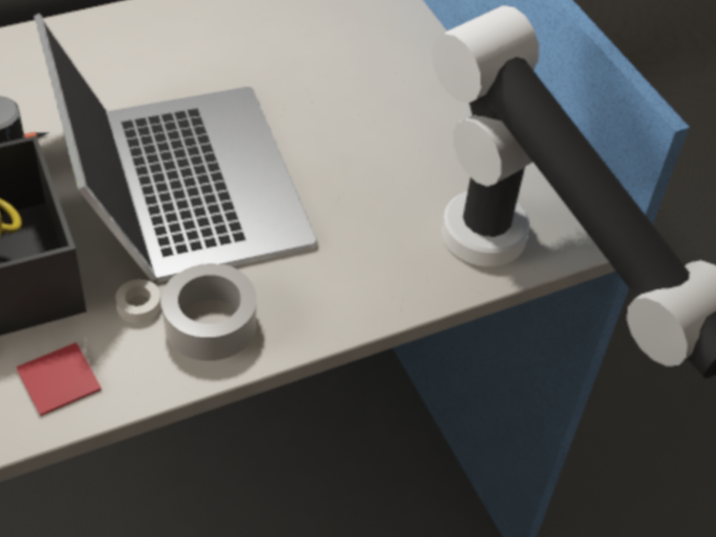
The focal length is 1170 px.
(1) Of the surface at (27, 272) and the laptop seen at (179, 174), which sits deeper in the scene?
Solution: The laptop seen at (179, 174).
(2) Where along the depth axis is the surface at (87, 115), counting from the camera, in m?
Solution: 1.50 m.
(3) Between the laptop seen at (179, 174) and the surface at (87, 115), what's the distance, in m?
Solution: 0.15 m.
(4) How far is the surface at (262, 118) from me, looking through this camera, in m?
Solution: 1.67 m.
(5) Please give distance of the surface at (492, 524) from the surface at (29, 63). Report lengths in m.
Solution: 1.22 m.
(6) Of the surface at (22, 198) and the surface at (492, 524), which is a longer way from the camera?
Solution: The surface at (492, 524).
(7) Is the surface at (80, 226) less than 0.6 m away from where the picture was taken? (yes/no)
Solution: No.
